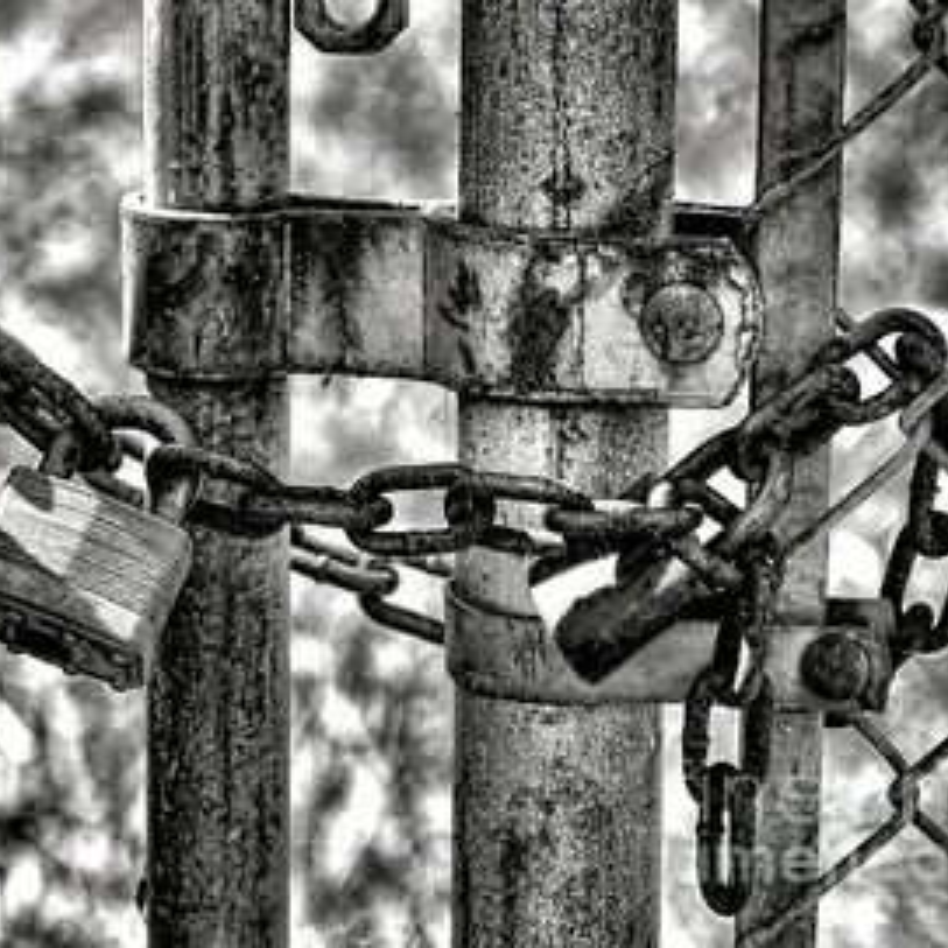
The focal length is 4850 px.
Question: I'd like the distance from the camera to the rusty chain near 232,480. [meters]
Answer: 1.104 meters

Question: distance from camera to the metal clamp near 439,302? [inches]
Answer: 44.5 inches

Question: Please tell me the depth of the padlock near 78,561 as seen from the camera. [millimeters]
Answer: 1103 millimeters

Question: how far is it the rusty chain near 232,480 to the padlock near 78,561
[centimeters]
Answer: 4.0 centimeters

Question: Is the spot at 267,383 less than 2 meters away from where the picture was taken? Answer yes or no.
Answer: Yes

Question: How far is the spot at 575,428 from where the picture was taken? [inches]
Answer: 44.4 inches

